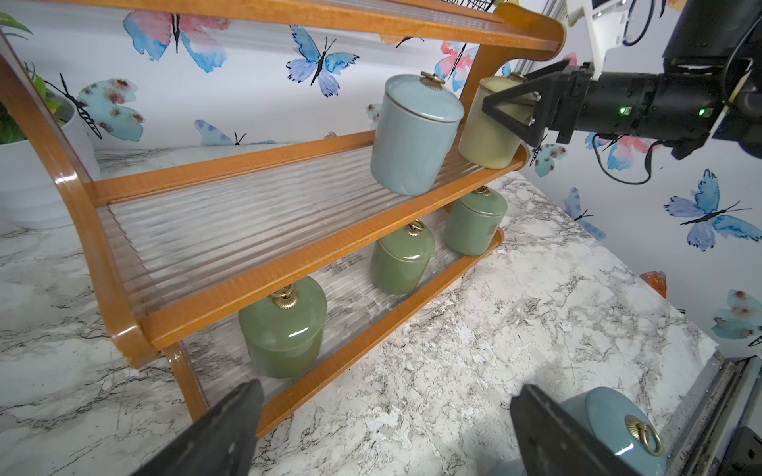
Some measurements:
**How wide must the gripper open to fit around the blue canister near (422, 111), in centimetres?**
7.5 cm

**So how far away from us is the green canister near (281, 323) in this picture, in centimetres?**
22.1 cm

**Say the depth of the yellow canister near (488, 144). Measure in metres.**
0.344 m

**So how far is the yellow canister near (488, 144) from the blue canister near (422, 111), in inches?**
6.1 in

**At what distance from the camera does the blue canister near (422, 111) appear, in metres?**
0.229 m

